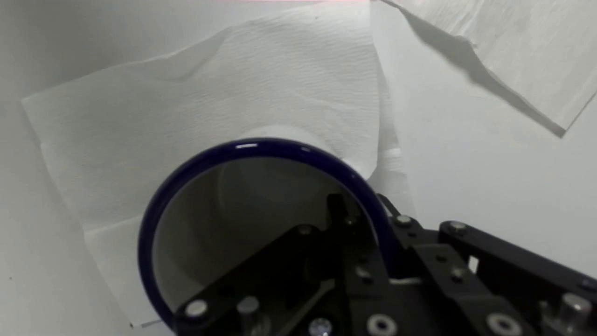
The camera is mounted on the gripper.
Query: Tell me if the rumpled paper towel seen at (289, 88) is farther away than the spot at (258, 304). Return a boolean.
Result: true
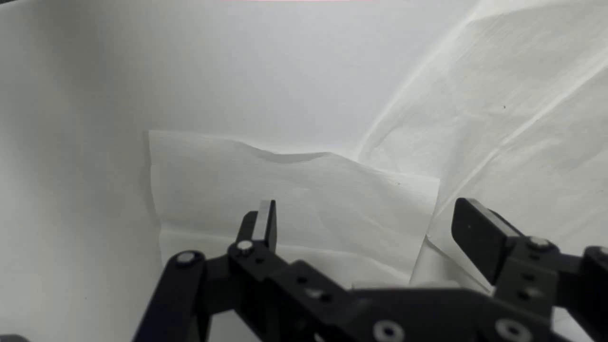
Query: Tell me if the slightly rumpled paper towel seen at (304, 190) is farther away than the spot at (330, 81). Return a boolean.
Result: true
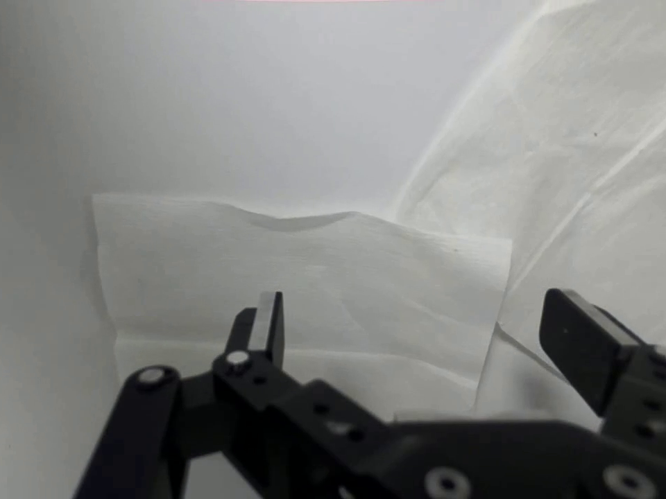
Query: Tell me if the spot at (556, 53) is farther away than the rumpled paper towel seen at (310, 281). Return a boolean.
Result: false
